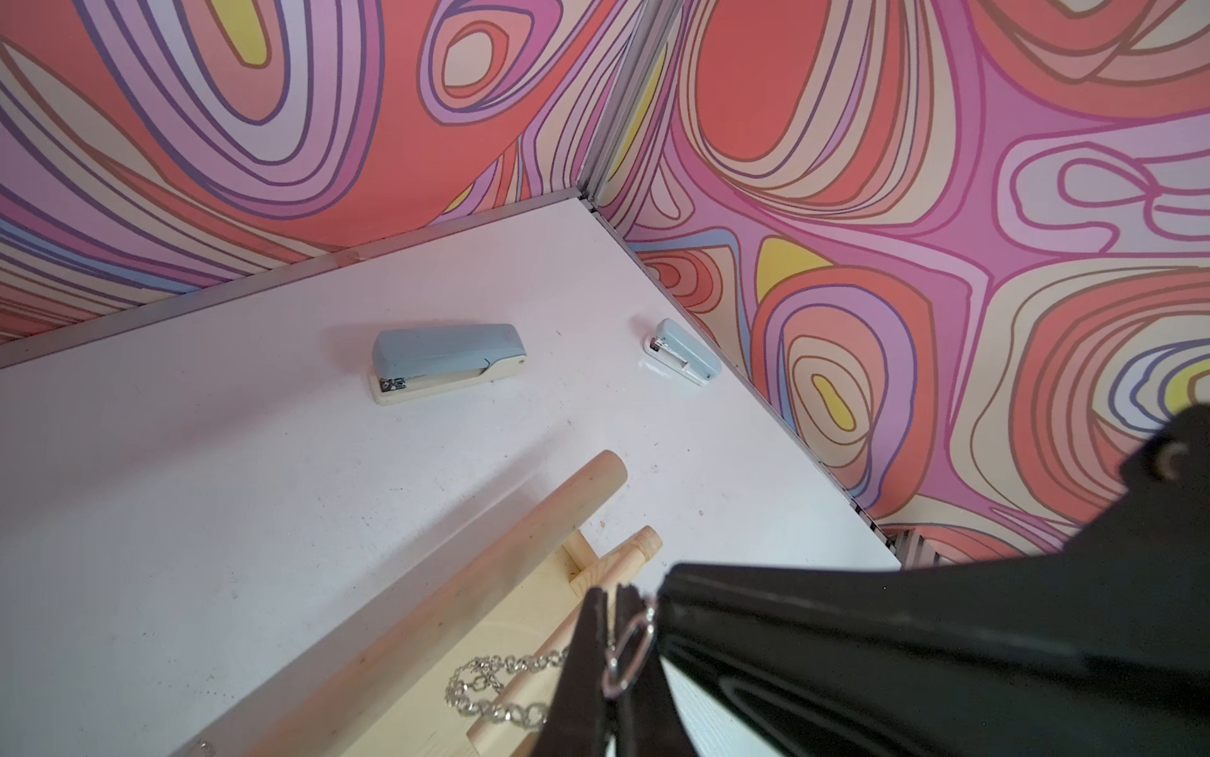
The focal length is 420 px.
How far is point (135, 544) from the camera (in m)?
0.293
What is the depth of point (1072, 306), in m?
0.422
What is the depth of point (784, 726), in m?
0.071
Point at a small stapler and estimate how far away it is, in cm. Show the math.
Location: (426, 361)
Opposite edges: (372, 371), (519, 338)
Size in pixels = √((519 - 372)² + (371 - 338)²) = 151 px
Real size ≈ 14.1 cm
Distance = focal length × real size / size in pixels = 420 × 14.1 / 151 = 39.2 cm
